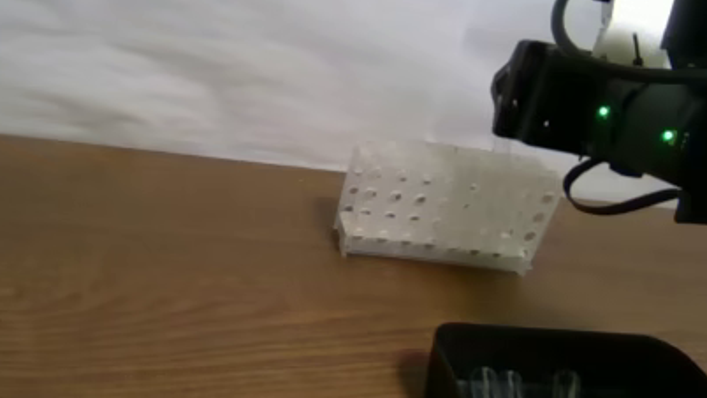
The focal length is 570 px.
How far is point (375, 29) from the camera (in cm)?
58.9
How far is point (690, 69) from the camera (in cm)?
28.0
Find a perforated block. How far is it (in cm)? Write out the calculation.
Pixel: (445, 208)
Endpoints: (342, 193), (551, 216)
Span in pixels = √((551 - 342)² + (216 - 193)²) = 210 px
Physical span ≈ 18.9 cm
Distance = focal length × physical span / span in pixels = 570 × 18.9 / 210 = 51.3 cm
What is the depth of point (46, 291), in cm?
39.8
